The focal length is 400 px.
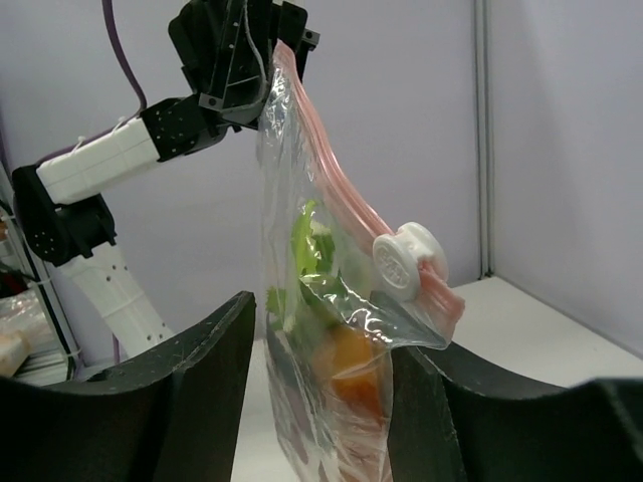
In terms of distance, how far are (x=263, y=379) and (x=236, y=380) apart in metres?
0.68

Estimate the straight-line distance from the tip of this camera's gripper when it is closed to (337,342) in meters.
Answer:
0.02

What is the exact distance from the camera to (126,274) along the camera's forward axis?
552 millimetres

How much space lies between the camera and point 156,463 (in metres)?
0.06

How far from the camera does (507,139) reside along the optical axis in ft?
2.88

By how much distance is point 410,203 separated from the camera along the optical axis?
954mm

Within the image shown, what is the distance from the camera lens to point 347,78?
32.75 inches

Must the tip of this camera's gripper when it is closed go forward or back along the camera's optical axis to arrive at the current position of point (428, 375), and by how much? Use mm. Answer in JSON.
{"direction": "back", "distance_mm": 74}

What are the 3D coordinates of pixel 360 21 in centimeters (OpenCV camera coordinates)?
(8.0, -45.9, 80.4)

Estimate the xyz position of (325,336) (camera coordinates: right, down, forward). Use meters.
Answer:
(0.001, 0.033, 0.141)

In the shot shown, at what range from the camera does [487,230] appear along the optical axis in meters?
1.01

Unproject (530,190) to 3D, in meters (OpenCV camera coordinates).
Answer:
(0.453, -0.117, 0.845)

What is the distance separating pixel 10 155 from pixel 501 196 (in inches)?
40.78

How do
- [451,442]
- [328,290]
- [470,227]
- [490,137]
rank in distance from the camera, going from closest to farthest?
[451,442]
[328,290]
[490,137]
[470,227]

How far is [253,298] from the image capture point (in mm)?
145

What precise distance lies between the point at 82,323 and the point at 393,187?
75.2cm

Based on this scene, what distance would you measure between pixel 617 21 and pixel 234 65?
2.060 ft

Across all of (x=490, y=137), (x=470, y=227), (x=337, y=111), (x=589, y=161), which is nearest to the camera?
(x=589, y=161)

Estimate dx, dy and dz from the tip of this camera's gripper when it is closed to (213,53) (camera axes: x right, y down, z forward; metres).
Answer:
(-0.102, -0.207, 0.233)

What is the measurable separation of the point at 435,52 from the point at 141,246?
76.4 centimetres

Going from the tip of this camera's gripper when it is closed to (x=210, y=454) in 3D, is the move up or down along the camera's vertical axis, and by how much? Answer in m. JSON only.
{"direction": "down", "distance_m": 0.026}

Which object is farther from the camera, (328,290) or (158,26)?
(158,26)

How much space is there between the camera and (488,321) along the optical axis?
31.88 inches

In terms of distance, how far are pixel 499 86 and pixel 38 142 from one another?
950 mm

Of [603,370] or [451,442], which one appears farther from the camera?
[603,370]

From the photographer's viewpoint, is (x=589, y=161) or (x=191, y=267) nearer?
(x=589, y=161)

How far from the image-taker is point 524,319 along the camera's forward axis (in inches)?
31.44
